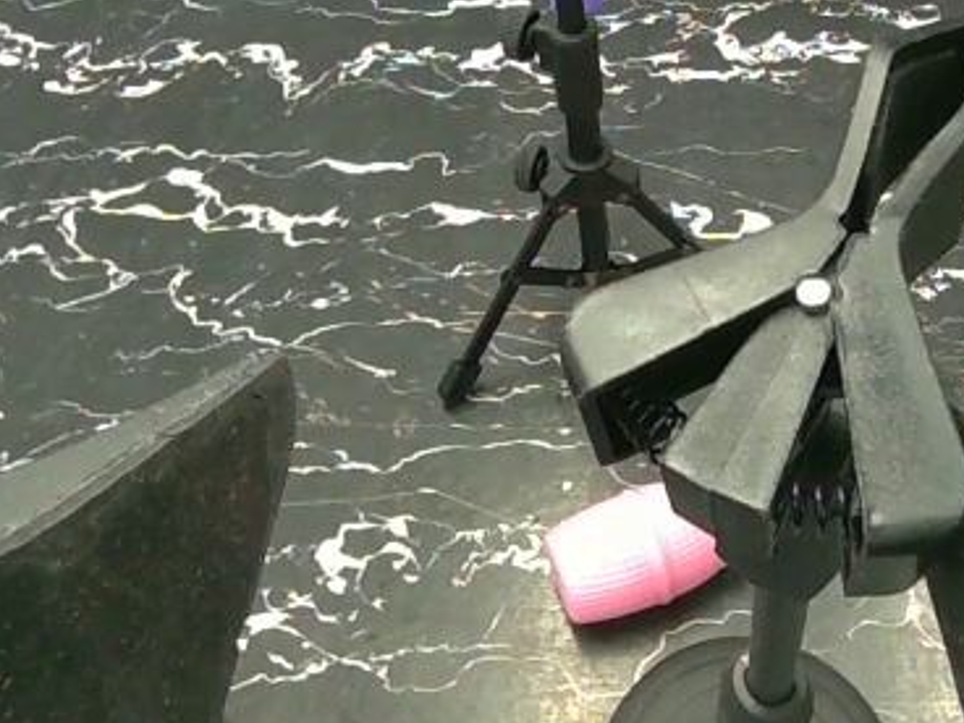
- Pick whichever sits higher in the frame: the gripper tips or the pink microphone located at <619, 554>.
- The gripper tips.
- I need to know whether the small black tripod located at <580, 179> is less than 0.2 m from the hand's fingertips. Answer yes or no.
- No.
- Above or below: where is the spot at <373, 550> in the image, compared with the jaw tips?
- Below.
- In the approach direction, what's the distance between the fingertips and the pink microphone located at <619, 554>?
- About 81 mm.
